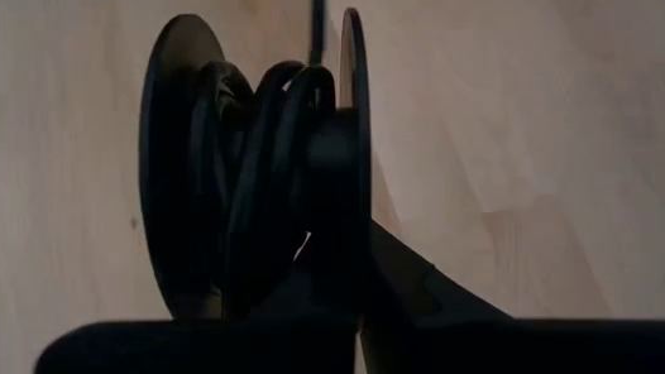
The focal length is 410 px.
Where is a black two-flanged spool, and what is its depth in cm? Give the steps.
Position in the image: (256, 156)
Opposite edges: (140, 170), (370, 161)
Size in pixels = √((370 − 140)² + (170 − 161)²) = 230 px
True size ≈ 4.8 cm
Depth = focal length × true size / size in pixels = 410 × 4.8 / 230 = 8.6 cm
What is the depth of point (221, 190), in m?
0.091
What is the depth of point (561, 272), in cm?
21.0
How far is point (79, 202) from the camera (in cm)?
24.3
